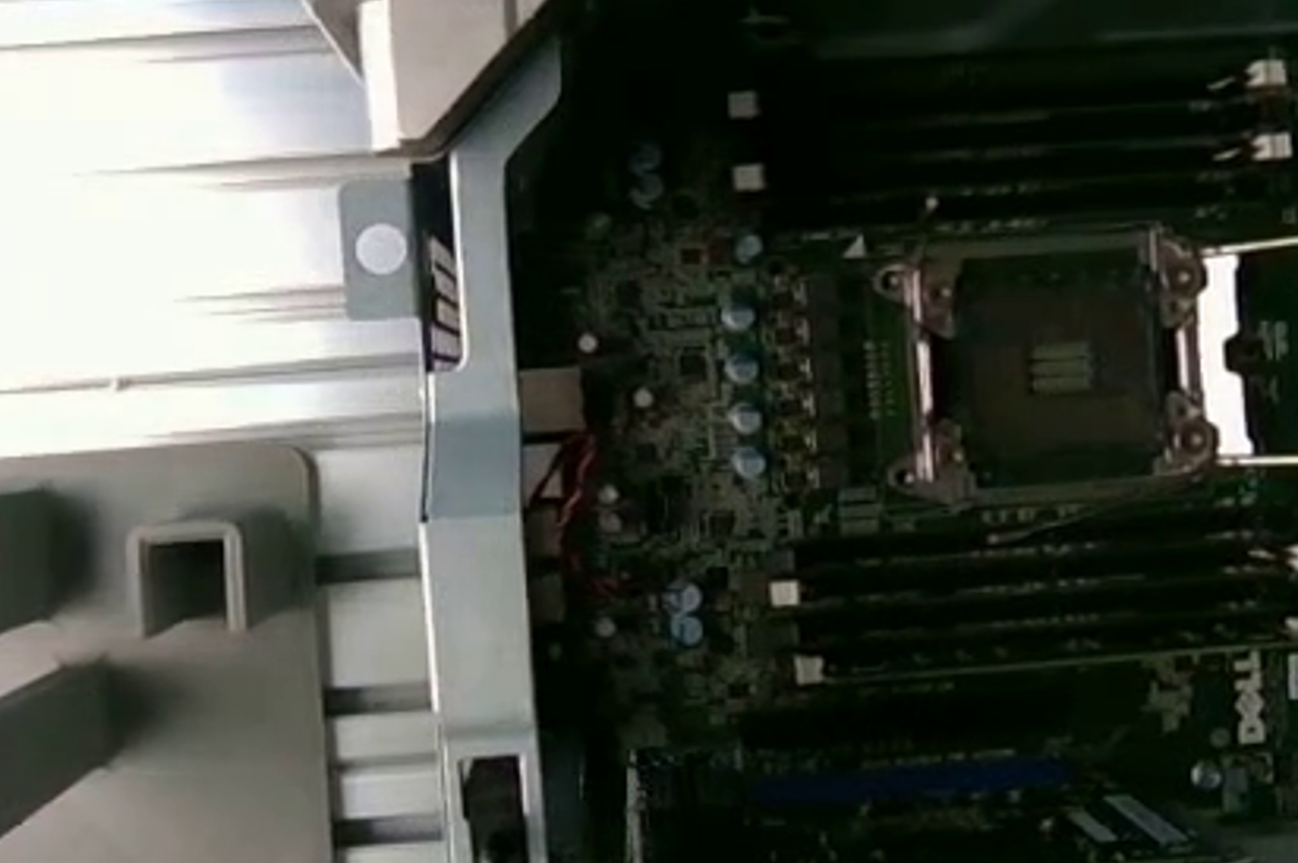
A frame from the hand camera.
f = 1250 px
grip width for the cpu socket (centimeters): 8.2
